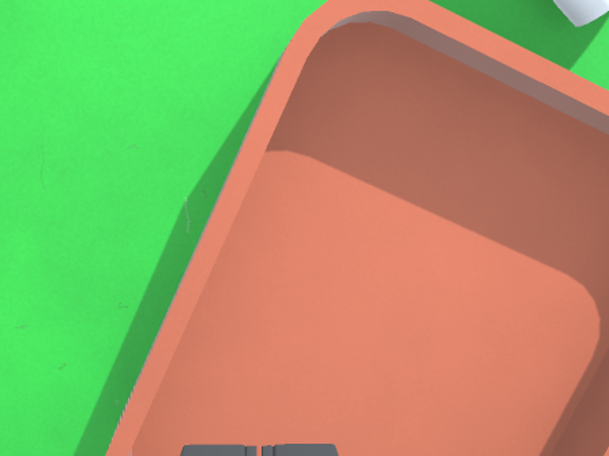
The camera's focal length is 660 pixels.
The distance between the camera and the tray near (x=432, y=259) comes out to 15.3 cm.
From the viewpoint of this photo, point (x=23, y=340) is 15.0 cm away.
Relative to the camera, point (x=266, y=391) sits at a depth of 15.4 cm.
